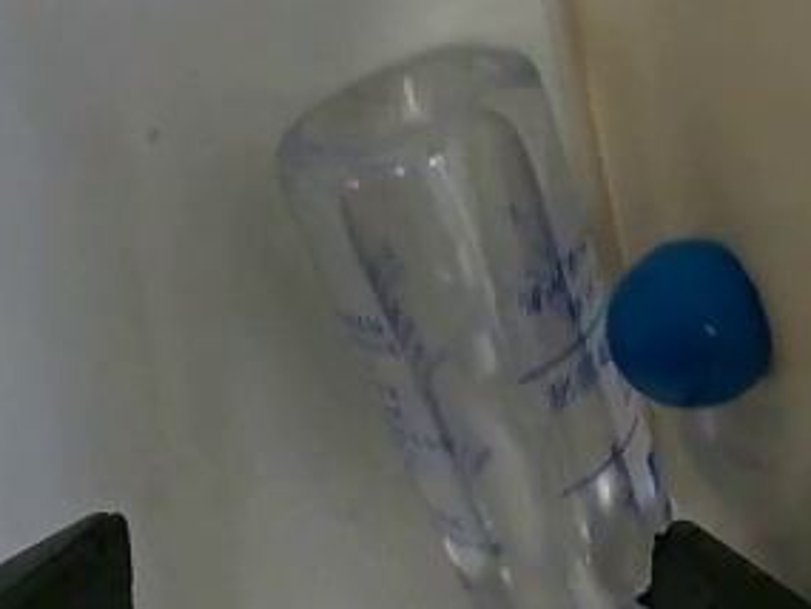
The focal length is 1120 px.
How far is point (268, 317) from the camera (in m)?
0.149
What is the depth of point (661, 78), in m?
0.119
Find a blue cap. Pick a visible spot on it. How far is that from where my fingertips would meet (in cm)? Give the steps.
Where the fingertips would meet: pixel (385, 542), depth: about 14.9 cm
Blue cap: pixel (684, 320), depth: about 11.9 cm
Forward = object depth - fingertip depth = 11.9 - 14.9 = -3.0 cm
Right of the fingertips: about 3.3 cm
Down from the fingertips: about -2.7 cm
Distance = sqrt(forward^2 + right^2 + down^2) = sqrt((-3.0)^2 + 3.3^2 + (-2.7)^2) = 5.2 cm
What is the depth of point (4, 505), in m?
0.151
